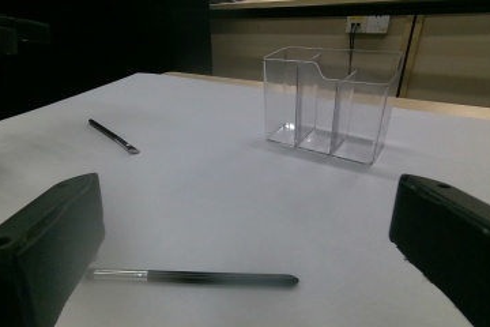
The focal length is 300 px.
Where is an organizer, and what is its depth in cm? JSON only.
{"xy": [330, 86], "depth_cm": 28.8}
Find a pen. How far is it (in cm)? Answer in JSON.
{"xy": [100, 127], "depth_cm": 44.1}
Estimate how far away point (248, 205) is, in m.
0.270
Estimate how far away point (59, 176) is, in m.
0.344
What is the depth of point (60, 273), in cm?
6.7
